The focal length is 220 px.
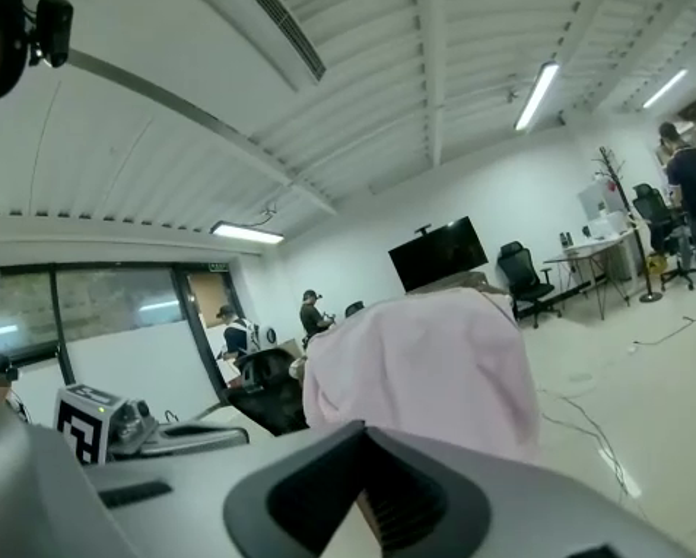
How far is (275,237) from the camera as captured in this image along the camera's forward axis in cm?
317.5

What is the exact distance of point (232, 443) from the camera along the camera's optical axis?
173mm

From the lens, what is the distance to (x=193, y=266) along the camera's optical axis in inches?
120.51

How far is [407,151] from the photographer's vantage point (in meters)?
2.94

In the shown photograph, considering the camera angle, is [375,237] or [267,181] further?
[375,237]

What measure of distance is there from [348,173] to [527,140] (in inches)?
116.26

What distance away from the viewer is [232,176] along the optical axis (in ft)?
7.20

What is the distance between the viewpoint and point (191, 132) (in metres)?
1.44

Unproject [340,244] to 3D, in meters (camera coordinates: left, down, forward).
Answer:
(0.125, -0.581, 3.733)

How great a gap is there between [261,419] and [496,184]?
13.028ft

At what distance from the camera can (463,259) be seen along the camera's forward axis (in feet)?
9.00

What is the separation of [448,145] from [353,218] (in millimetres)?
1914

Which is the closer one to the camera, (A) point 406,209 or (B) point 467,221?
(B) point 467,221

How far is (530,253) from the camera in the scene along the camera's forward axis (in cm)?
263.3

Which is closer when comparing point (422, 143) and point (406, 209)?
point (422, 143)

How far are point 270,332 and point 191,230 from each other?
1.80 m

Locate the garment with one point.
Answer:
(429, 367)

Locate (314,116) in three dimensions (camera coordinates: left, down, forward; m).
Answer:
(0.331, -1.548, 1.888)
